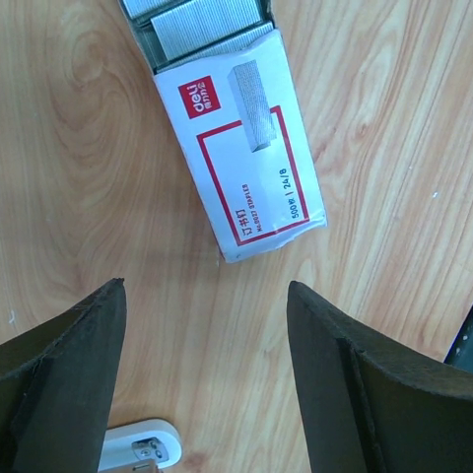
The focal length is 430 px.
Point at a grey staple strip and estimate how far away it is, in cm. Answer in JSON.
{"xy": [243, 76], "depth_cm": 12.2}
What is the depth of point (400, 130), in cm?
14.7
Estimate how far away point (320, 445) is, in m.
0.105
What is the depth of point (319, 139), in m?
0.146
